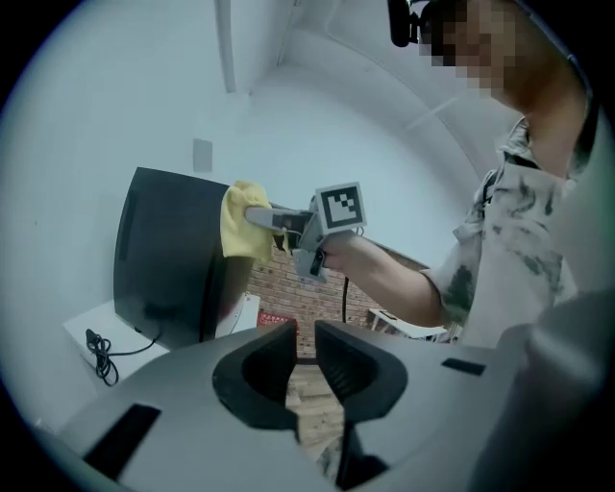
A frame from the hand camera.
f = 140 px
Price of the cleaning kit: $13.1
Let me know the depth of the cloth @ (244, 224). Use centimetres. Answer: 22 cm
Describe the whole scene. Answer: A person in a patterned short-sleeved shirt holds a gripper device with a black-and-white square marker on it. The device grips a yellow cloth against a large dark monitor or TV that stands on a white surface. Dark gripper jaws are in the foreground, and there is brick-patterned wall in the background.
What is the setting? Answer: An indoor room with pale walls
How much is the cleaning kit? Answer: The cleaning kit costs $13.1.
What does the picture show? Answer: A fisheye view of a person using a hand-held gripper to hold a yellow cloth against a dark screen-like object.
